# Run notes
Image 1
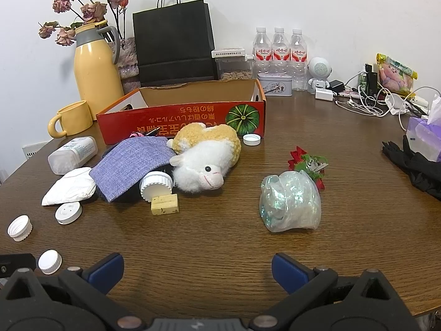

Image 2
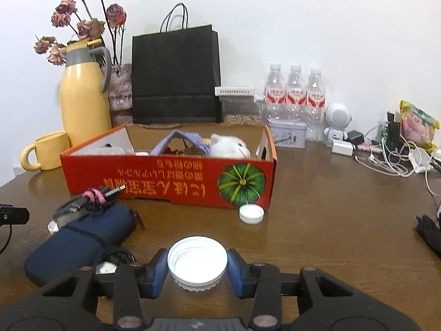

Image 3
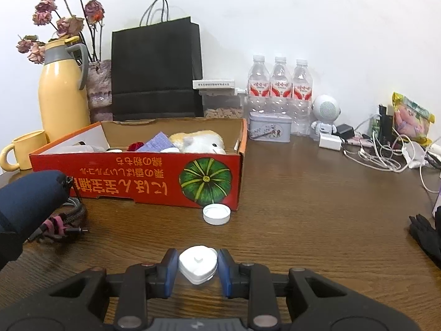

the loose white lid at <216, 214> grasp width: 3.0cm
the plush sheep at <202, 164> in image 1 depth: 26.2cm
